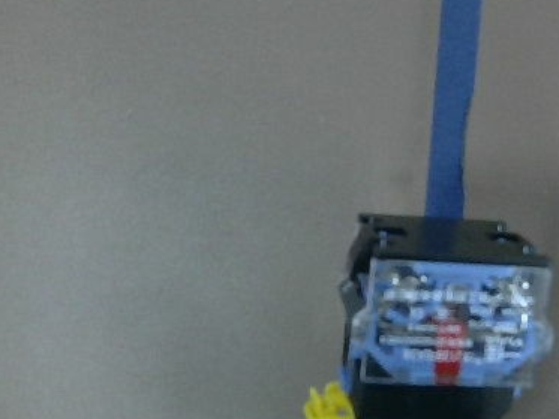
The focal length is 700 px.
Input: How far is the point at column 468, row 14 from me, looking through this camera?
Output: 17.2 centimetres
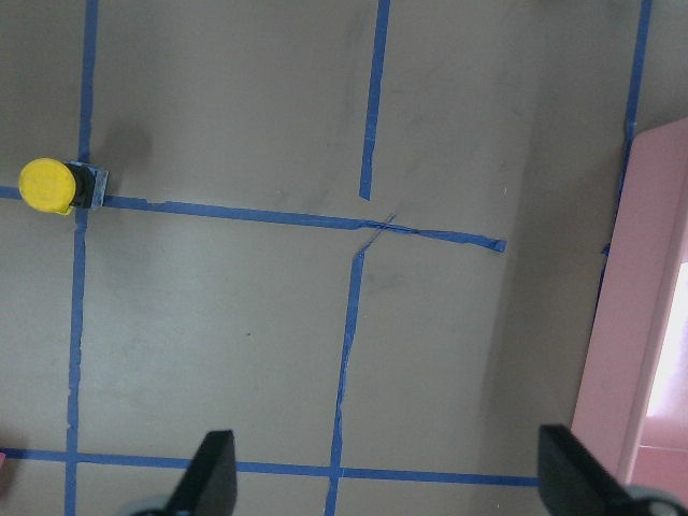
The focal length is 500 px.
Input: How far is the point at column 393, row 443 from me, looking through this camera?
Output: 47.6 centimetres
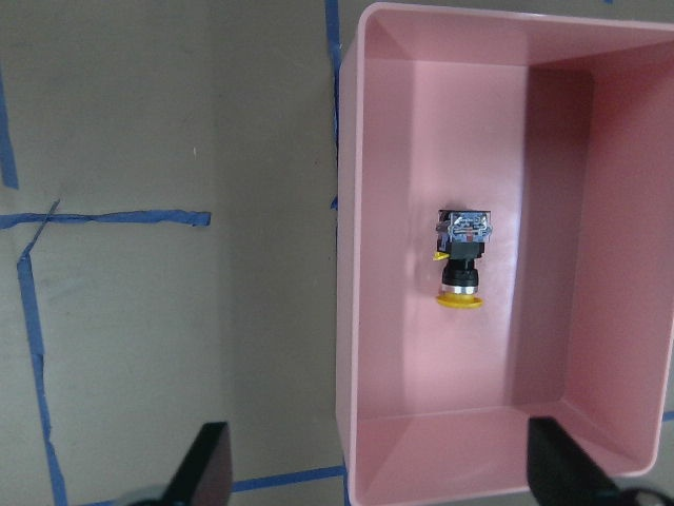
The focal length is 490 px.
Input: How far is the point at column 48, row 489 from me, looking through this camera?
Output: 38.8 centimetres
